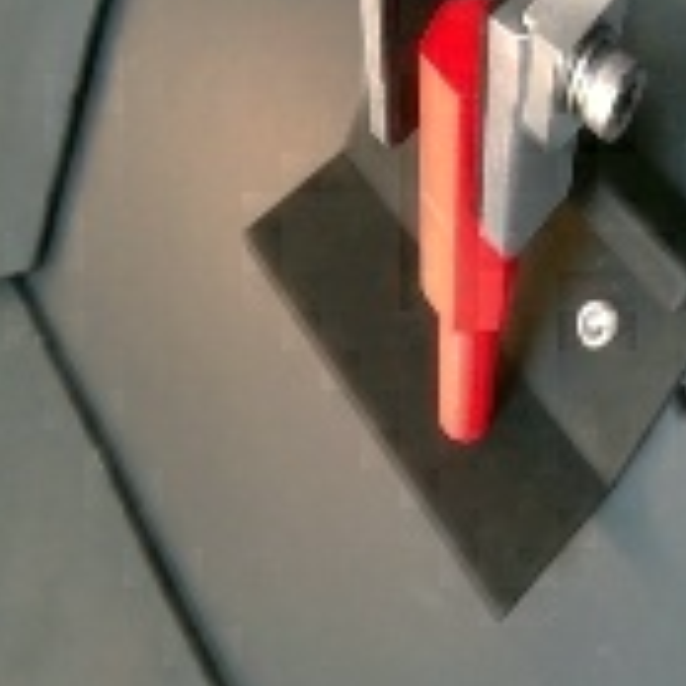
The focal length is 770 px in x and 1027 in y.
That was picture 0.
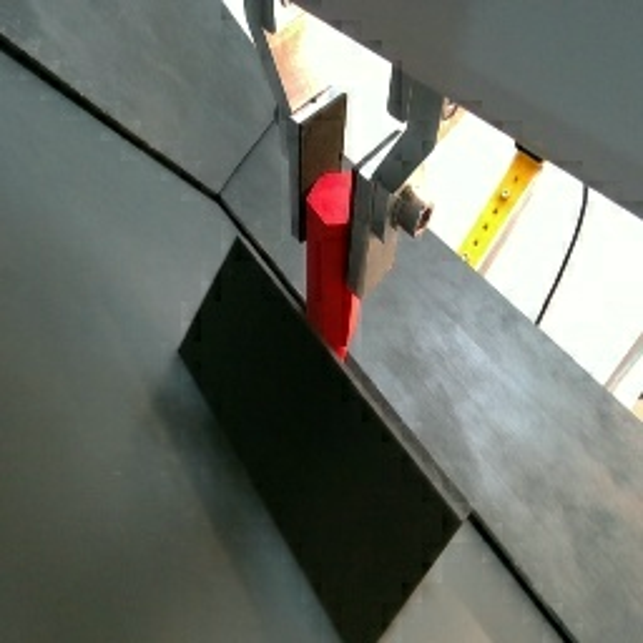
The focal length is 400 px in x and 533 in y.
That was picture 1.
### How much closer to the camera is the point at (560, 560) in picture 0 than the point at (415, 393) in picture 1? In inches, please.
5.9 in

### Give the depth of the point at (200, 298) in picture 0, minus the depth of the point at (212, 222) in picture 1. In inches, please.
-3.3 in

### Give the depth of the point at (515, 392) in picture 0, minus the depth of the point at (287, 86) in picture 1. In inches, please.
3.8 in

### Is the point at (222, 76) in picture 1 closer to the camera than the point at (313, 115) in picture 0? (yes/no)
no

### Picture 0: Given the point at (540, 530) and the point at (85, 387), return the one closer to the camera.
the point at (540, 530)

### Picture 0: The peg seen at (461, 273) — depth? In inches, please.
about 6.4 in

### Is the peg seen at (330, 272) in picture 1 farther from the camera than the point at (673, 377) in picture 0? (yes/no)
no

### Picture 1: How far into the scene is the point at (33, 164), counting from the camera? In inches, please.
about 8.0 in

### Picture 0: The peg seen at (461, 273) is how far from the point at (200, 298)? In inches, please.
about 7.2 in

